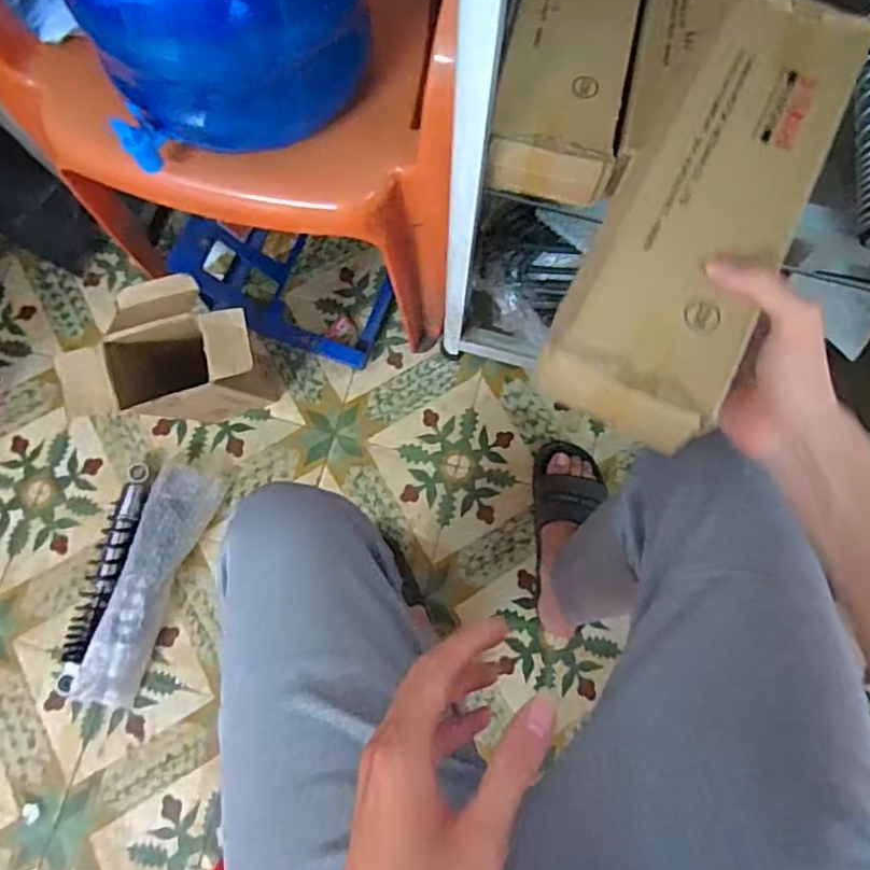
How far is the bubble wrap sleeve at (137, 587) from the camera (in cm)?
93.4
